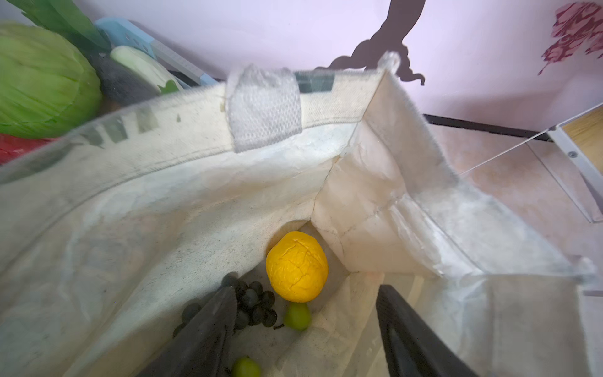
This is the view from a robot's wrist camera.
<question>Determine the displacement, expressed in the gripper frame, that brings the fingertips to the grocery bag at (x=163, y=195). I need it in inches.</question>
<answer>Left: 2.8 inches, up: 1.2 inches and forward: 1.3 inches</answer>
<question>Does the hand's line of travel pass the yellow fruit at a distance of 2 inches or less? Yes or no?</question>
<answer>No</answer>
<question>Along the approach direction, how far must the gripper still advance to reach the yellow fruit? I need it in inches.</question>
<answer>Approx. 4.0 inches</answer>
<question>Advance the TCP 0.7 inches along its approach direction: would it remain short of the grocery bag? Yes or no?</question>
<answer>Yes</answer>
